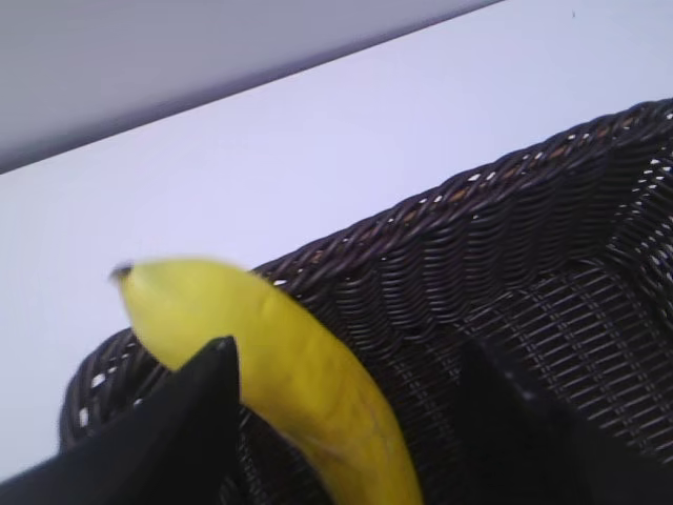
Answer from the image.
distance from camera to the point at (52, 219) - 309 millimeters
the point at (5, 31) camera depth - 290 millimeters
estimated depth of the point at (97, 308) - 280 millimeters
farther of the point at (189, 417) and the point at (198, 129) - the point at (198, 129)
